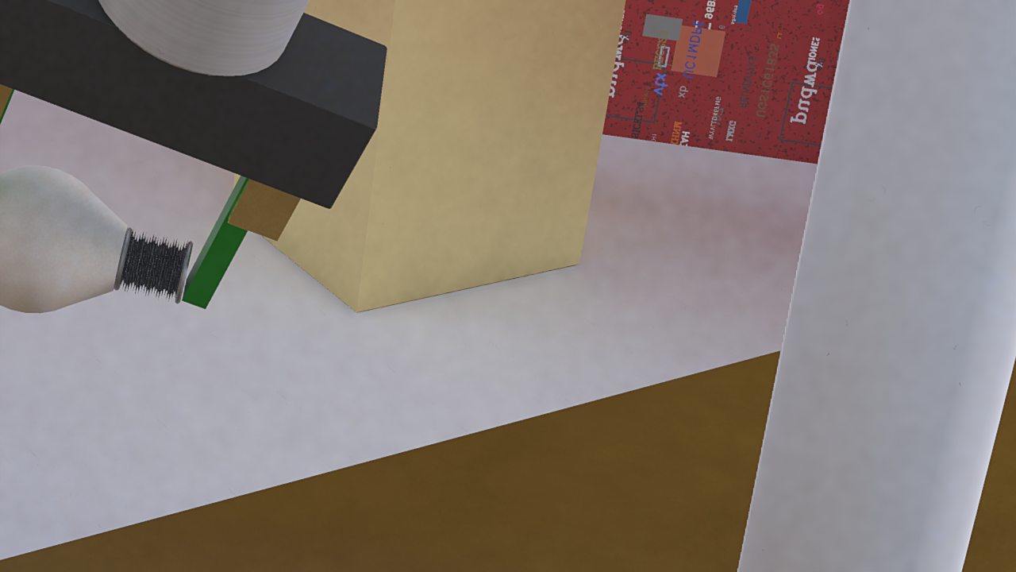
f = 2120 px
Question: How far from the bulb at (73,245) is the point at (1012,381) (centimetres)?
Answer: 72.7cm

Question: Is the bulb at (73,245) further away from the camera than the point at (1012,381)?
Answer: no

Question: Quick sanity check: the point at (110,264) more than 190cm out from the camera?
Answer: no

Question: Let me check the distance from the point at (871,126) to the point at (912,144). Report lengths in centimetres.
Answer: 1.3cm

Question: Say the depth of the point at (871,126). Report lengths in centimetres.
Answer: 58.7cm

